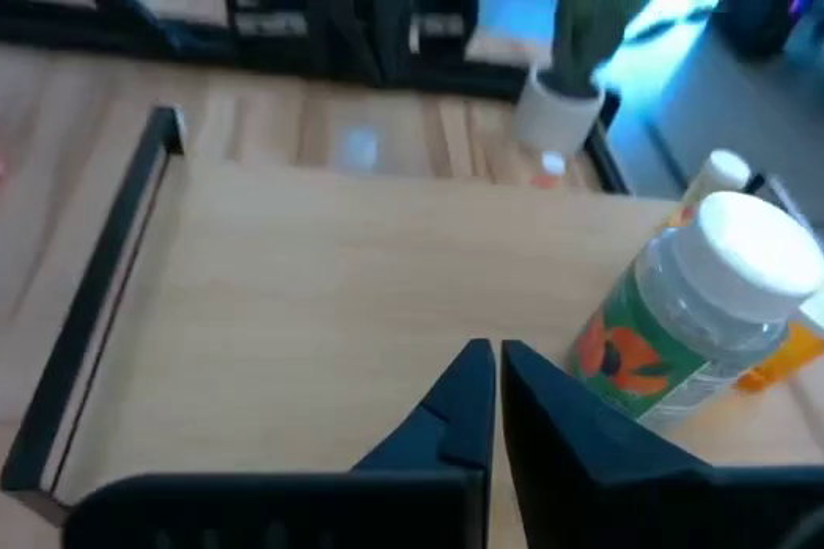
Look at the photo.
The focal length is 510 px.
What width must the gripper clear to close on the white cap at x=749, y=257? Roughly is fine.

4cm

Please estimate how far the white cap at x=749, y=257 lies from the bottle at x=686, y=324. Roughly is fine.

3cm

